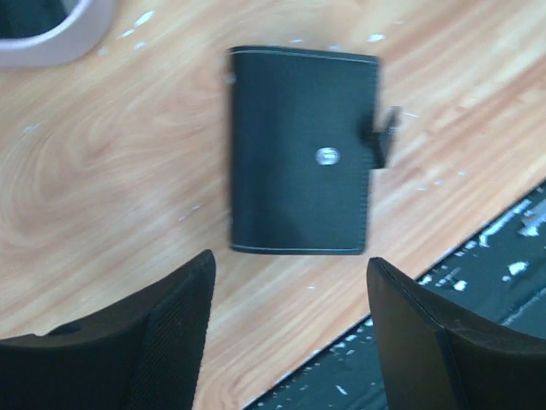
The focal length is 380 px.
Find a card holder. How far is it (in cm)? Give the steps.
Location: (307, 145)
Opposite edges: (314, 50), (314, 254)
Apparent span = 254 − 50 = 204 px
Physical span ≈ 10.4 cm
Distance = focal length × physical span / apparent span = 380 × 10.4 / 204 = 19.4 cm
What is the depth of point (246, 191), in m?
0.195
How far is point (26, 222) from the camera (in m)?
0.197
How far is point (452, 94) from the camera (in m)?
0.231
